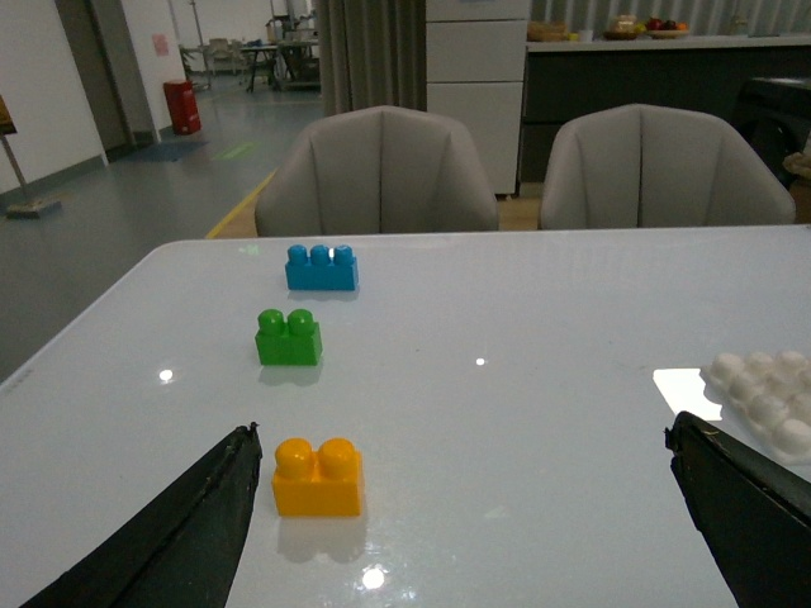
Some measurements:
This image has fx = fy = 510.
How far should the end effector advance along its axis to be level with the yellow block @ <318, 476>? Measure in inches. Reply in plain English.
The remaining forward travel before the fingers are even with the yellow block @ <318, 476> is 7.0 in.
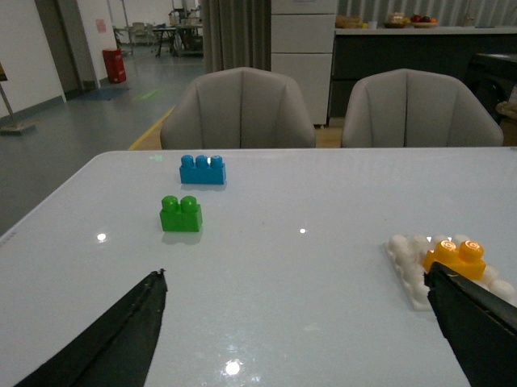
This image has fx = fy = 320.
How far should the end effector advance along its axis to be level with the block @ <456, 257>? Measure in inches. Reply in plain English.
The remaining forward travel before the fingers are even with the block @ <456, 257> is 9.2 in.
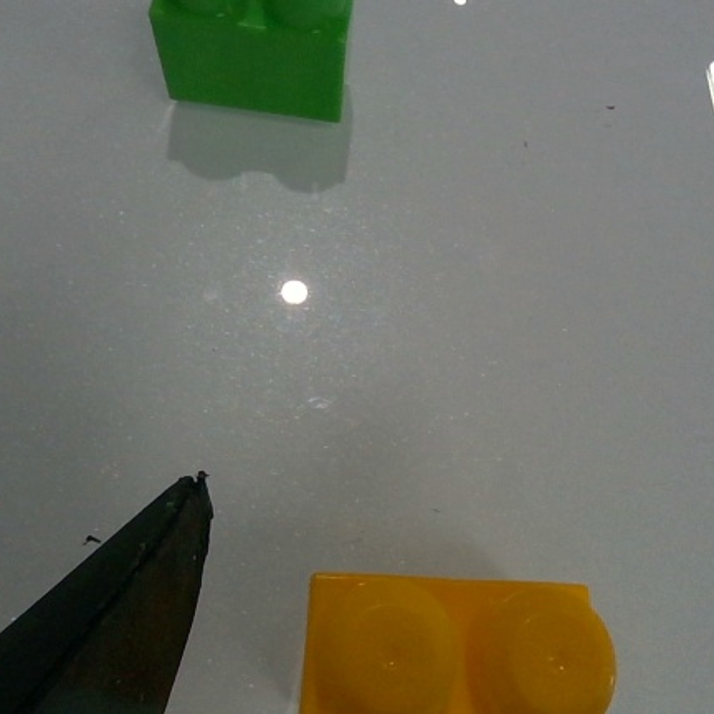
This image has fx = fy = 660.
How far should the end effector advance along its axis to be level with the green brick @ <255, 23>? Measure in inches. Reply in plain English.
The remaining forward travel before the fingers are even with the green brick @ <255, 23> is 5.8 in.
